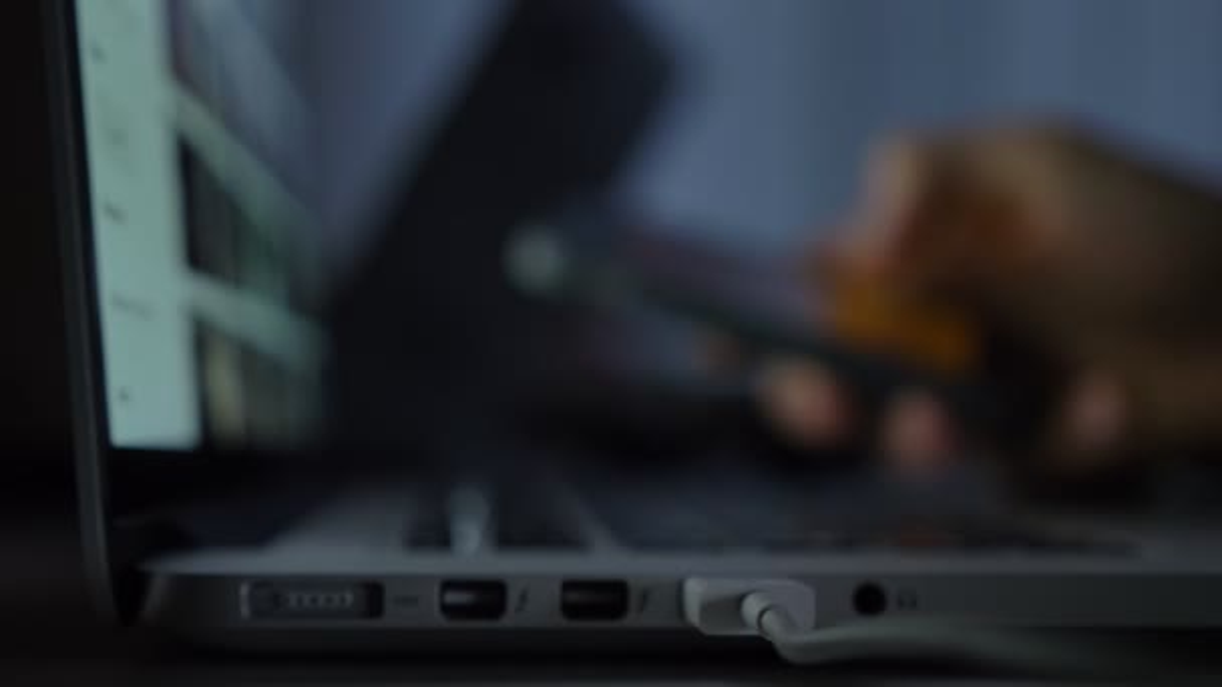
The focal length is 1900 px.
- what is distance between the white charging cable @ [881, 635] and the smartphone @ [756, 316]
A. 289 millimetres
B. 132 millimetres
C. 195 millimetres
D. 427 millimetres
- C.
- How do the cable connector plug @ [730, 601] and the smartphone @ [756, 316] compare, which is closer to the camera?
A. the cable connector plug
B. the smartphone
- A.
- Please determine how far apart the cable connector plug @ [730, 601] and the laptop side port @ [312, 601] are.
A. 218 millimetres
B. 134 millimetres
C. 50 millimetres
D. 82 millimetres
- C.
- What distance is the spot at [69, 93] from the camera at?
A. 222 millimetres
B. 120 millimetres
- A.
